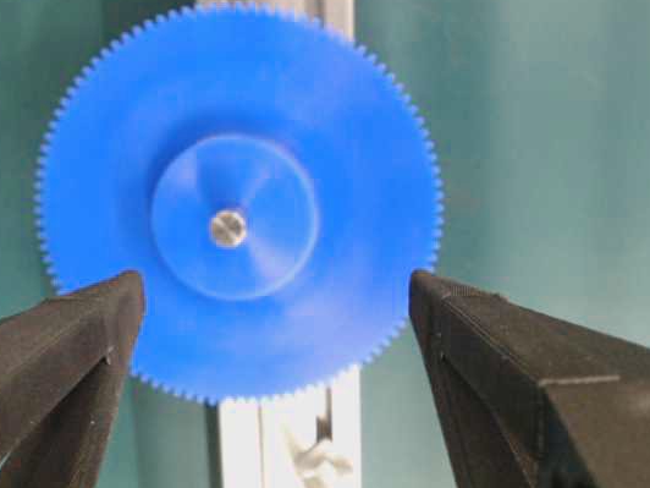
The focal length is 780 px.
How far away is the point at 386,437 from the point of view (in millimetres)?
357

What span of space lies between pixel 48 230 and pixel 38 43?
89mm

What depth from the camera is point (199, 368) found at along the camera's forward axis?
0.301 metres

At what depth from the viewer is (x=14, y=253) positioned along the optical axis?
342mm

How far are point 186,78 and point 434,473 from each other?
0.210 m

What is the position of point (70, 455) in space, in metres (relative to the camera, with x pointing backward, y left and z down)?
(-0.129, 0.043, 0.036)

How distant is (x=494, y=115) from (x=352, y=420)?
0.143m

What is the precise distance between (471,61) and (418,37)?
24mm

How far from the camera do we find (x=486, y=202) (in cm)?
34.0

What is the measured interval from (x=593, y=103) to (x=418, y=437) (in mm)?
166

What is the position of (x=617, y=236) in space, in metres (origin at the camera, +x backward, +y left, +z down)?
(-0.342, -0.127, -0.003)

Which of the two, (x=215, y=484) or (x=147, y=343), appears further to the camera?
(x=215, y=484)

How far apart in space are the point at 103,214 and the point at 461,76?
158 mm

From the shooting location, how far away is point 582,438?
0.088 m

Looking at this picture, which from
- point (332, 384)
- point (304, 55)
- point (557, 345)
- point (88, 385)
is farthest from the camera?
point (332, 384)

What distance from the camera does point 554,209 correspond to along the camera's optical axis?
1.116 ft

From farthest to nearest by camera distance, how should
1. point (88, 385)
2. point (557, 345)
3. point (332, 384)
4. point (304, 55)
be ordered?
point (332, 384) > point (304, 55) > point (88, 385) > point (557, 345)

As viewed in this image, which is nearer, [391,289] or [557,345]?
[557,345]

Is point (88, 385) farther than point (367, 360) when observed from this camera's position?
No

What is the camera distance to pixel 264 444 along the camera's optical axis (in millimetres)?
334

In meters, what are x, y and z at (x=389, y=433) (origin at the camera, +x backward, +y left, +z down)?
(-0.357, -0.029, 0.087)

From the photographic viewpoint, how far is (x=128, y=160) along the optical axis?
284 mm

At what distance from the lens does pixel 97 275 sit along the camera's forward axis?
29.2cm
